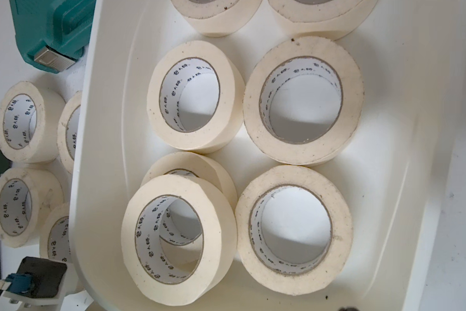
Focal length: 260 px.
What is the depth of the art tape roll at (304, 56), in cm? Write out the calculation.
Real span ≈ 11.1 cm
Edges: (245, 90), (361, 110)
Apparent span = √((361 − 245)² + (110 − 90)²) = 118 px
Depth = focal length × real span / apparent span = 260 × 11.1 / 118 = 24.5 cm
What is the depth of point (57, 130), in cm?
39.4
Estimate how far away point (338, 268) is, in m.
0.23
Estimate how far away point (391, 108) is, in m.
0.26
